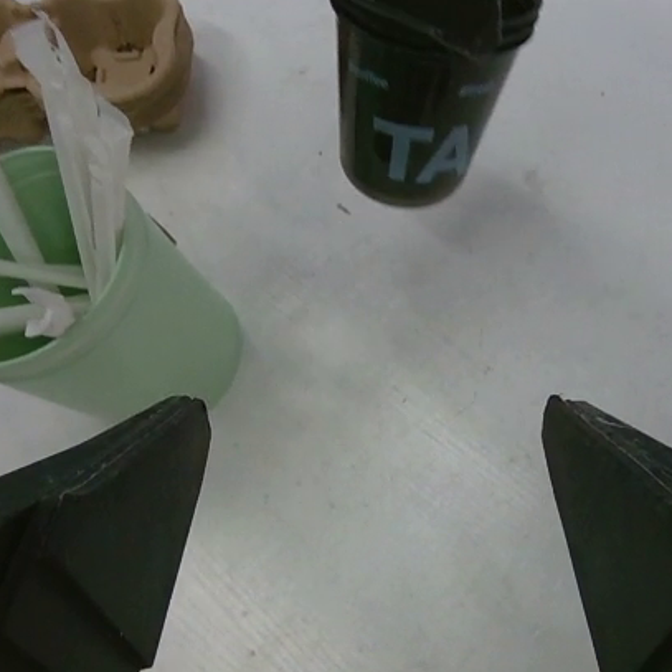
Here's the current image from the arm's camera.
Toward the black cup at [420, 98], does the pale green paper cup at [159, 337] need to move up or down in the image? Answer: up
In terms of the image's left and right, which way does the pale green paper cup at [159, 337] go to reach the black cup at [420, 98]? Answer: right
